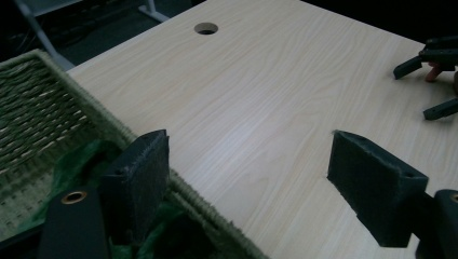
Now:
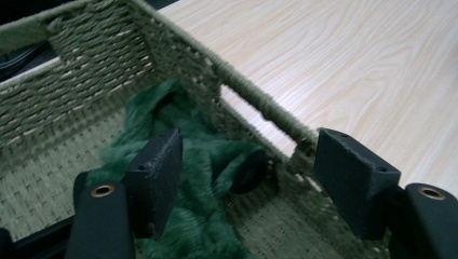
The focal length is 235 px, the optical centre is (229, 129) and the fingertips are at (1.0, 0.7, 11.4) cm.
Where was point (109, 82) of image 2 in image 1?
[38, 141]
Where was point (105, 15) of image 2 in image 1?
[21, 79]
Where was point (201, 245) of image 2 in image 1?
out of view
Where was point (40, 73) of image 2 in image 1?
out of view
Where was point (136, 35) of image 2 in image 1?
[63, 92]
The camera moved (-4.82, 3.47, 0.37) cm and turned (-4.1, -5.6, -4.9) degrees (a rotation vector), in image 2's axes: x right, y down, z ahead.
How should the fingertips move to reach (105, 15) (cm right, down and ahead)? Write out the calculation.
Match in image 1: (21, 79)
Lens distortion: small
Corrected for the turn = (21, 79) rotated by (4.1, 5.6, 4.9) degrees = (61, 50)
Shift in x = 61 − 105 = -44 px
Pixels from centre = 61 − 229 = -168 px
Depth = (focal length × move right − pixels from centre × move ahead) / shift = (235 × (-4.82) − (-168) × 0.37) / (-44) = (-1132.7 − (-62.16)) / (-44) = -1070.54 / (-44) = 24.3 cm
Right of the camera = (x − centre x) × depth / focal length = (105 − 229) × 24.3 / 235 = -12.8 cm
Down from the camera = (y − centre y) × depth / focal length = (15 − 129) × 24.3 / 235 = -11.8 cm
Offset = (right, down, depth) − fingertips = (-12.8, -11.8, 24.3) − (1.0, 0.7, 11.4) = (-13.8, -12.5, 12.9) cm
Between the fingers? no
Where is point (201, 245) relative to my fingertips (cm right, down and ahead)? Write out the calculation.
Match in image 1: out of view, so can't triangulate
Estimated depth ≈ 16.0 cm
Right of the camera = (x − centre x) × depth / focal length = (201 − 229) × 16.0 / 235 = -1.9 cm
Down from the camera = (y − centre y) × depth / focal length = (245 − 129) × 16.0 / 235 = 7.9 cm
Offset = (right, down, depth) − fingertips = (-1.9, 7.9, 16.0) − (1.0, 0.7, 11.4) = (-2.9, 7.2, 4.6) cm
Between the fingers? no
